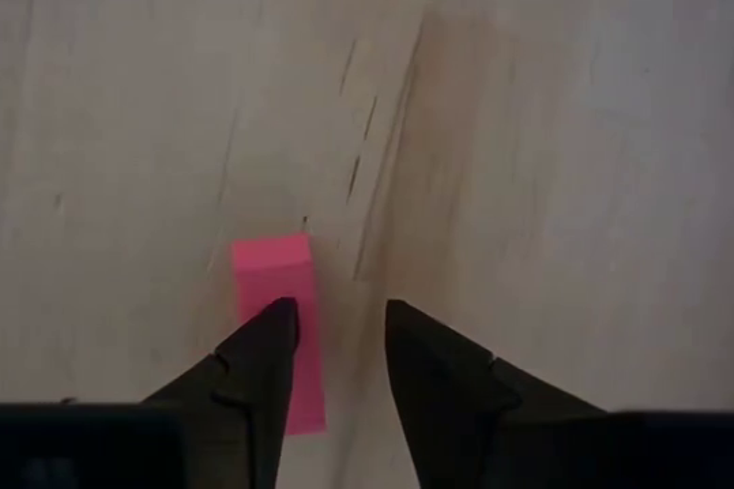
If you want to line up with the pink eraser at [273, 266], is it a left or a right move? -> left
For the hand to aim right at the pink eraser at [273, 266], up or down according to its camera? -> up
